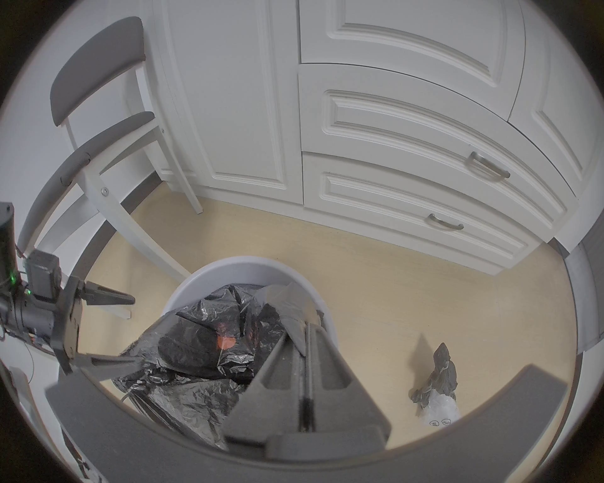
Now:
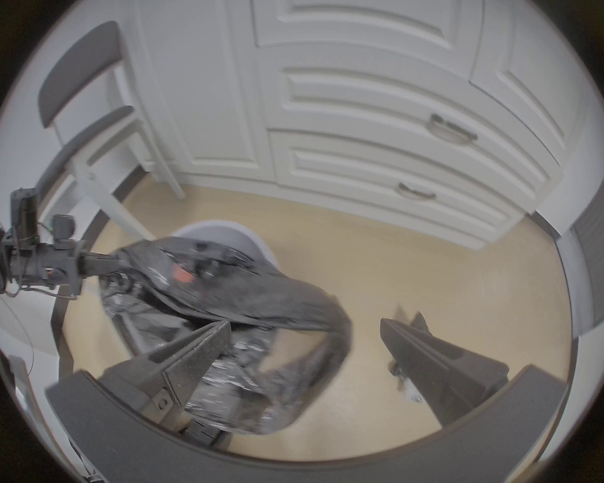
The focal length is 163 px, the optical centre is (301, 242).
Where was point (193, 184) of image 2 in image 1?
[212, 197]
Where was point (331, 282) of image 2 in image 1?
[357, 311]
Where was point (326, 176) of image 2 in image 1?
[356, 202]
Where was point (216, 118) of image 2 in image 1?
[245, 134]
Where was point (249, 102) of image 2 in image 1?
[284, 121]
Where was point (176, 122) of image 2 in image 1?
[199, 134]
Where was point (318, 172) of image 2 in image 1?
[348, 198]
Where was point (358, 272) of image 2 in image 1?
[384, 301]
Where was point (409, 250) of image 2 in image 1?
[431, 278]
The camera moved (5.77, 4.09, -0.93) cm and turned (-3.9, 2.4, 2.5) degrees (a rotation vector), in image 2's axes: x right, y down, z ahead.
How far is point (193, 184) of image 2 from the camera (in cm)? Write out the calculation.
In image 1: (212, 197)
Lens distortion: too large to triangulate
Estimated depth ~ 63.6 cm
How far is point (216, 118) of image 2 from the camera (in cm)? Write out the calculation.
In image 1: (245, 134)
Lens distortion: too large to triangulate
Estimated depth ~ 34.3 cm
